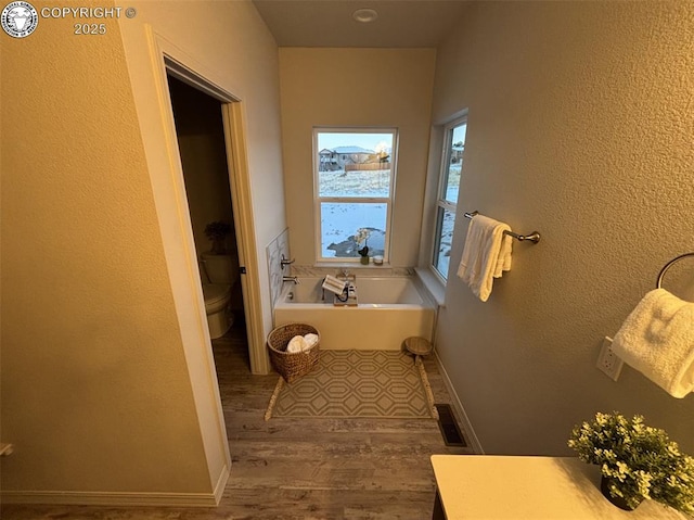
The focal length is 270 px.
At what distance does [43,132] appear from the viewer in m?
0.77

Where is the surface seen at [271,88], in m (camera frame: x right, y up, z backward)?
(-0.64, 1.45, -2.25)

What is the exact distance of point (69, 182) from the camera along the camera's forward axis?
0.82 m

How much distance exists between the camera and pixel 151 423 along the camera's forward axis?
1140 mm

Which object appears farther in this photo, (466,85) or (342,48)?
(342,48)

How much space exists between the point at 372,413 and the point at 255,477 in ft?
2.58

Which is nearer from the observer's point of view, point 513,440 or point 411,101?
point 513,440

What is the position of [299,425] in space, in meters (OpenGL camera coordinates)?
(-0.31, -1.07, -1.73)

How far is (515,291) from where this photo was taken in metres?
1.25

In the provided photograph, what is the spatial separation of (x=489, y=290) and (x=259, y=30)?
229 centimetres

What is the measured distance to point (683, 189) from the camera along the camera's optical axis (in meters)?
0.64

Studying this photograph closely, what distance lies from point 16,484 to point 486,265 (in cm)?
245

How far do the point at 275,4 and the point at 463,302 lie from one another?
233cm

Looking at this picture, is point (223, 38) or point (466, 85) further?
point (466, 85)

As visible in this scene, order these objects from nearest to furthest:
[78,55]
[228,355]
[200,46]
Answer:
[78,55]
[200,46]
[228,355]

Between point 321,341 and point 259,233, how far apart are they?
114 cm

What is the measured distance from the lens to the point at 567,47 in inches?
37.9

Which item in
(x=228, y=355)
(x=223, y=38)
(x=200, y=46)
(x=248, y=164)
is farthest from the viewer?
(x=228, y=355)

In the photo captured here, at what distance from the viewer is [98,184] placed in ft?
2.70

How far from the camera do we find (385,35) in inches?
85.4

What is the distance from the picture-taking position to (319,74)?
8.27ft

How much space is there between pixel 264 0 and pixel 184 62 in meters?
1.17

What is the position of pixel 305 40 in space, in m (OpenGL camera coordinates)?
(-0.36, 1.90, -2.30)
